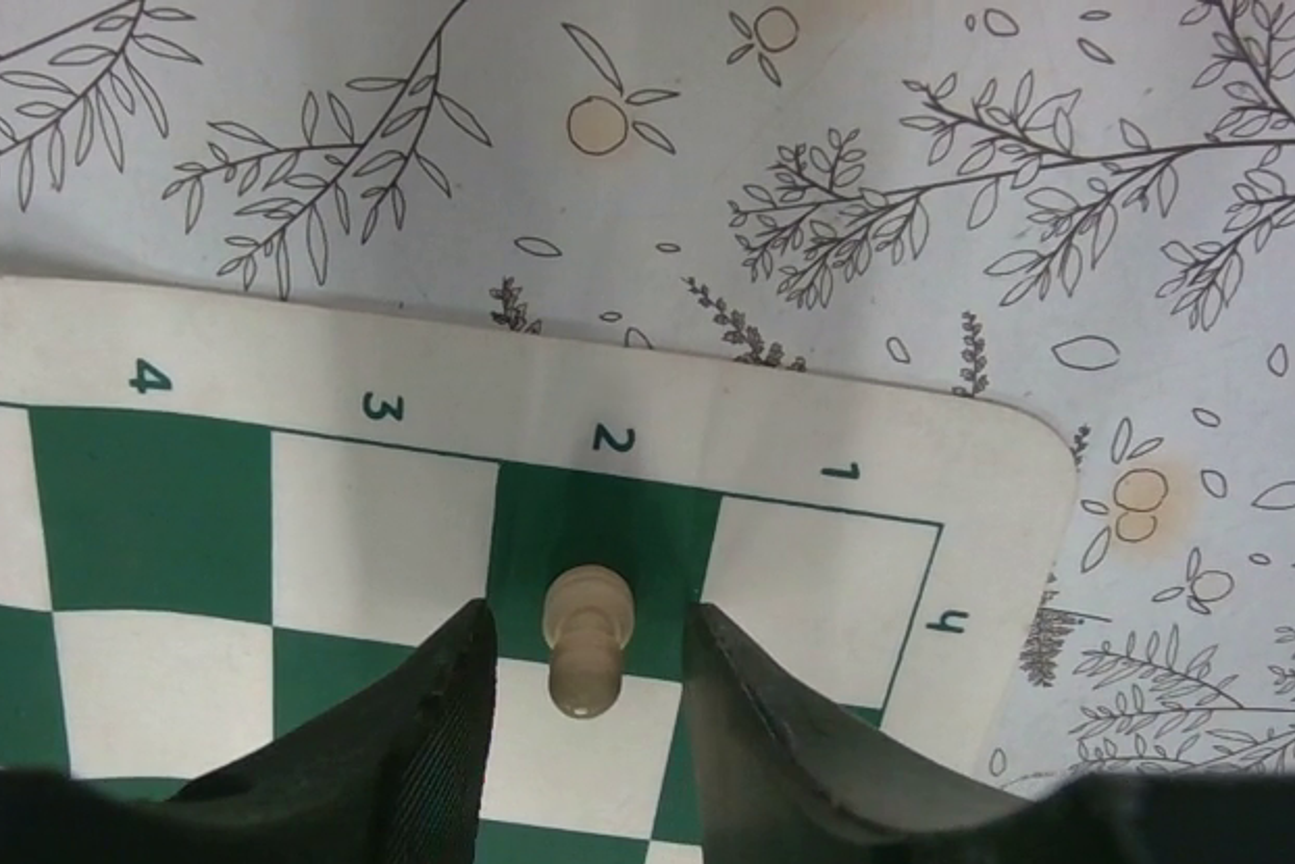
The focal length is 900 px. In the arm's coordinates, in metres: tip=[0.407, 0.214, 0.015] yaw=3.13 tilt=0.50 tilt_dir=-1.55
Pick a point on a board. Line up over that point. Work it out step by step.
Board: pixel (105, 511)
Spot straight below the gripper: (590, 620)
Gap right in the picture ≈ -0.081 m
Gap up in the picture ≈ 0.018 m
Picture right, in the arm's axes = (cos(yaw), sin(yaw)) = (cos(3.13), sin(3.13)) = (-1.000, 0.012)
Picture up, in the arm's axes = (-sin(yaw), cos(yaw)) = (-0.012, -1.000)
Move = gap right * picture right + gap up * picture up = -0.081 * (-1.000, 0.012) + 0.018 * (-0.012, -1.000) = (0.081, -0.019) m
Goal = tip + move = (0.407, 0.214) + (0.081, -0.019) = (0.488, 0.195) m
Distance to move = sqrt(0.081^2 + (-0.019)^2) = 0.083 m
Lined up to begin with (within 0.02 m)? 0.083 >= 0.02, so no
